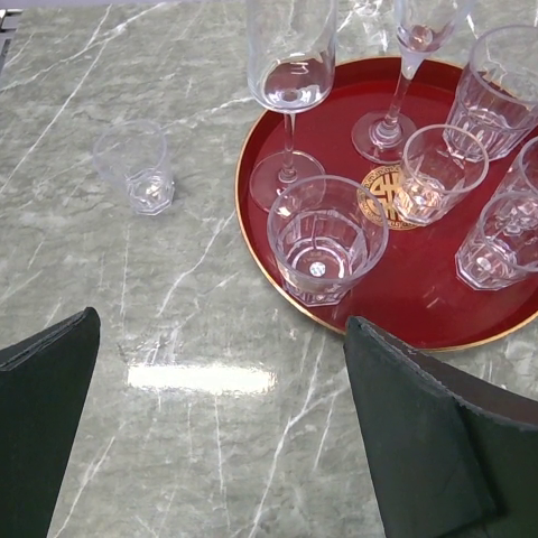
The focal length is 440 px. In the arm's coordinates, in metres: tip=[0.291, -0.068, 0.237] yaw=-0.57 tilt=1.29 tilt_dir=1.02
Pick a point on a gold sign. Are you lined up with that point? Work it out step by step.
Gold sign: pixel (382, 182)
Spot straight below the gripper: (244, 403)
Error right in the image: about 0.129 m
Error up in the image: about 0.204 m
Image right, in the arm's axes = (cos(yaw), sin(yaw)) = (cos(-0.57), sin(-0.57)) = (0.842, -0.540)
Image up, in the arm's axes = (-sin(yaw), cos(yaw)) = (0.540, 0.842)
Move = error right * image right + error up * image up = 0.129 * (0.842, -0.540) + 0.204 * (0.540, 0.842) = (0.219, 0.102) m
Goal = tip + move = (0.291, -0.068) + (0.219, 0.102) = (0.510, 0.034) m
Distance to move = sqrt(0.219^2 + 0.102^2) = 0.242 m
Lined up (within 0.02 m)? 0.242 >= 0.02, so no
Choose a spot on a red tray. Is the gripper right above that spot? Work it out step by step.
Red tray: pixel (413, 294)
Spot straight below the gripper: (244, 403)
Error right in the image: about 0.143 m
Error up in the image: about 0.090 m
Image right, in the arm's axes = (cos(yaw), sin(yaw)) = (cos(-0.57), sin(-0.57)) = (0.842, -0.540)
Image up, in the arm's axes = (-sin(yaw), cos(yaw)) = (0.540, 0.842)
Move = error right * image right + error up * image up = 0.143 * (0.842, -0.540) + 0.090 * (0.540, 0.842) = (0.169, -0.001) m
Goal = tip + move = (0.291, -0.068) + (0.169, -0.001) = (0.460, -0.069) m
Distance to move = sqrt(0.169^2 + (-0.001)^2) = 0.169 m
Lined up (within 0.02 m)? 0.169 >= 0.02, so no
